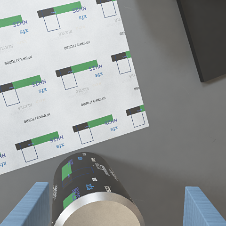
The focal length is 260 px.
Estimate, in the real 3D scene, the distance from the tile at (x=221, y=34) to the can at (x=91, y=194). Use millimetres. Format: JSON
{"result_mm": 241}
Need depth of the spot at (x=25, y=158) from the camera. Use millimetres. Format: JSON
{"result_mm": 275}
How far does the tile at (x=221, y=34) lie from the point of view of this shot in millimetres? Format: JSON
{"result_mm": 301}
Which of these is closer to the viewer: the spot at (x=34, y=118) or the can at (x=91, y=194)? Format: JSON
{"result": "can at (x=91, y=194)"}
